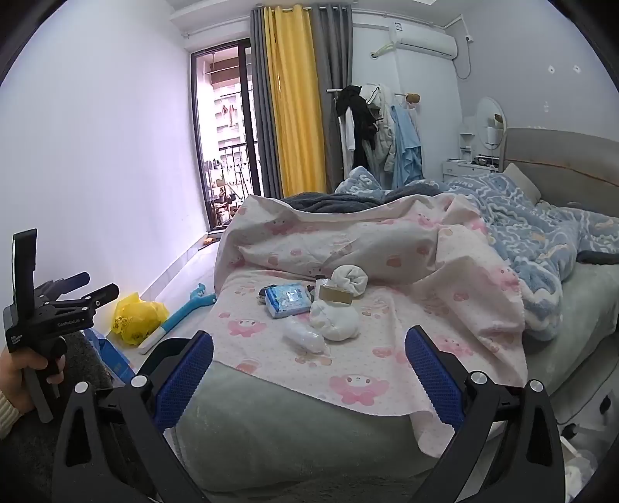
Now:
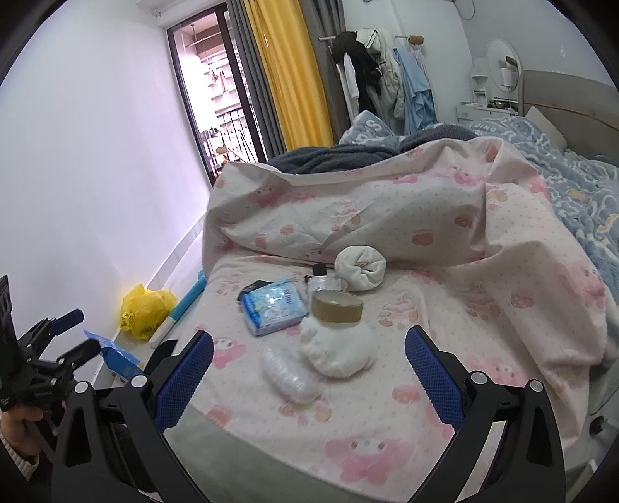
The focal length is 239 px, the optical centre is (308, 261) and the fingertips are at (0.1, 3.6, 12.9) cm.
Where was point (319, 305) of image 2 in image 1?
[326, 291]
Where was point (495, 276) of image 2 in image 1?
[442, 285]
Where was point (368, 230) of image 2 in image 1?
[356, 255]
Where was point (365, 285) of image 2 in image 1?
[353, 292]
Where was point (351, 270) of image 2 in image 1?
[344, 280]
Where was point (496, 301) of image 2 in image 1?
[445, 302]
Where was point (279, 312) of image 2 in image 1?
[292, 302]
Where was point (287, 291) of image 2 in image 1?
[298, 289]
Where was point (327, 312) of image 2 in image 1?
[331, 296]
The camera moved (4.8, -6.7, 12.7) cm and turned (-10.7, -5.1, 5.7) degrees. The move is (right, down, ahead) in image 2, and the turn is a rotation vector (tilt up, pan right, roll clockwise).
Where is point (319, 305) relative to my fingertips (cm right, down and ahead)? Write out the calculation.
Match in image 1: (326, 291)
Lens distortion: small
Without the rotation = (326, 291) rotated by (10.7, 5.1, -5.7) degrees = (348, 243)
Parallax in y = 243 - 305 = -62 px
Pixels from centre = 243 - 261 = -18 px
Depth = (focal length * move down - pixels from centre * move ahead) / parallax = (239 * (-6.7) - (-18) * 12.7) / (-62) = (-1601.3 - (-228.6)) / (-62) = -1372.7 / (-62) = 22.1 cm
Right of the camera ≈ 0.9 cm
Down from the camera ≈ 4.2 cm
From the fingertips = (right, down, depth) - fingertips = (0.9, 4.2, 22.1) - (0.1, 3.6, 12.9) = (0.8, 0.6, 9.2) cm
Would closing now pinch that exact spot? no
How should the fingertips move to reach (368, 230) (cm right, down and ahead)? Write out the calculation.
Match in image 1: (356, 255)
Lens distortion: small
Without the rotation = (356, 255) rotated by (10.7, 5.1, -5.7) degrees = (377, 203)
Parallax in y = 203 - 230 = -27 px
Pixels from centre = 203 - 261 = -58 px
Depth = (focal length * move down - pixels from centre * move ahead) / parallax = (239 * (-6.7) - (-58) * 12.7) / (-27) = (-1601.3 - (-736.6)) / (-27) = -864.7 / (-27) = 32.0 cm
Right of the camera ≈ 8.2 cm
Down from the camera ≈ -4.2 cm
From the fingertips = (right, down, depth) - fingertips = (8.2, -4.2, 32.0) - (0.1, 3.6, 12.9) = (8.1, -7.8, 19.1) cm
Would closing now pinch that exact spot? no
